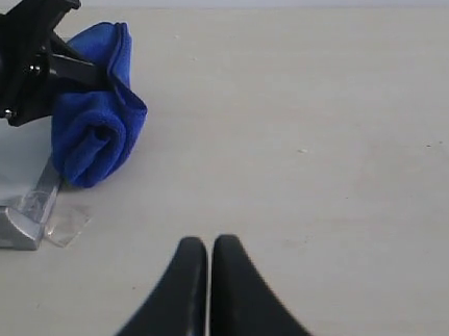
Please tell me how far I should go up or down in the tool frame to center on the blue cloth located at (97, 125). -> Down by 4.5 centimetres
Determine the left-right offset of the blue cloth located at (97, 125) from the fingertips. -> Left by 7.7 centimetres
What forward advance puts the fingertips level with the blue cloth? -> 23.6 centimetres
